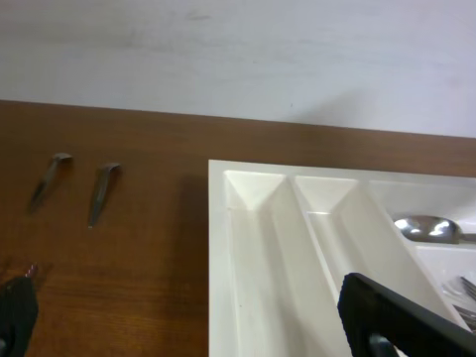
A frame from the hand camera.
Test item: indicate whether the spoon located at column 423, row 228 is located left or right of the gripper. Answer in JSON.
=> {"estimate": "right"}
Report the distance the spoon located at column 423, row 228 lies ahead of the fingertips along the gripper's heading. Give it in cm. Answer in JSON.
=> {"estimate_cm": 23.5}
